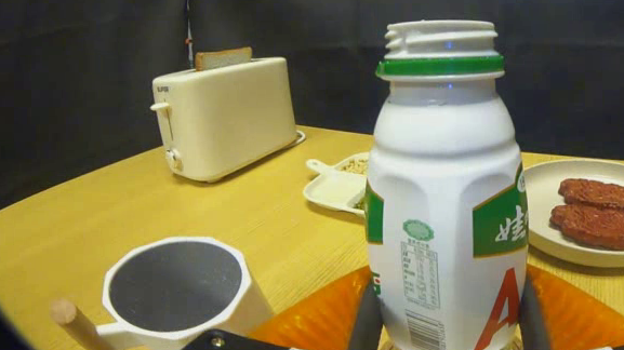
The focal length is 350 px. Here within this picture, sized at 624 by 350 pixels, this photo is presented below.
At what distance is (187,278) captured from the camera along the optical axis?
0.610ft

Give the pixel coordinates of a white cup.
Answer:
(176, 288)

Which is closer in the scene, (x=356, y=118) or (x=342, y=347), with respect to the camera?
(x=342, y=347)

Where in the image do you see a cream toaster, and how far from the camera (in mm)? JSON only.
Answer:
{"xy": [225, 116], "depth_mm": 564}

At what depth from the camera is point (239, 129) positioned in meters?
0.592

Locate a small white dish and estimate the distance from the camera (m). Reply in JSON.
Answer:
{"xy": [339, 187], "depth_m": 0.459}

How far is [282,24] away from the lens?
2.944 ft

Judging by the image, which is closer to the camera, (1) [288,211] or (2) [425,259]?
(2) [425,259]

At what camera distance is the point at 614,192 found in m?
0.252

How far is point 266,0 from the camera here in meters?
0.903

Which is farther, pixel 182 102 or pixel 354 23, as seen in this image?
pixel 354 23

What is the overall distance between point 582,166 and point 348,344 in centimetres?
38.5

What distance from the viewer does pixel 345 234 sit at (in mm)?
370

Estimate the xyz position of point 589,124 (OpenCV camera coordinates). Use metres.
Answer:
(0.536, -0.104, 0.532)

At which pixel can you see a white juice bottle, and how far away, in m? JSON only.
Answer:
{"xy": [447, 203], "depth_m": 0.086}

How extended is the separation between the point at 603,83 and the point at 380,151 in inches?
26.23

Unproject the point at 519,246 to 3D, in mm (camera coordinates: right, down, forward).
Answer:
(60, 27, 93)

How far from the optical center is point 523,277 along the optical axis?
102 millimetres

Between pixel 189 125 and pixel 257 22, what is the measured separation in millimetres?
585

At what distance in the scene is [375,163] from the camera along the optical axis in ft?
0.336

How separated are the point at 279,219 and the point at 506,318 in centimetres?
34.1
